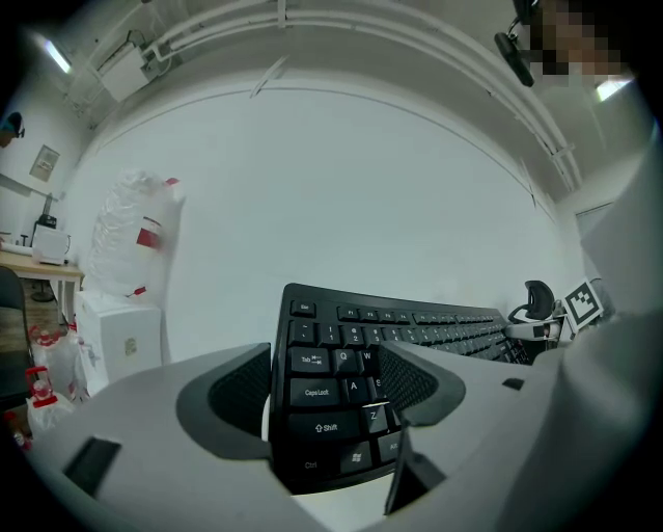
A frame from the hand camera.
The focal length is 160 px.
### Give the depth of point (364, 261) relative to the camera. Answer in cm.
55.3 cm

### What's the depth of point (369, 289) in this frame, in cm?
54.4 cm

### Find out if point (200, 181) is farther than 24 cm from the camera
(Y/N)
Y

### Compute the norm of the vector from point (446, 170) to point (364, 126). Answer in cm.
49.2 cm

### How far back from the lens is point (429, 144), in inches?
26.1 in

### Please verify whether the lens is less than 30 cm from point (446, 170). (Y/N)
N

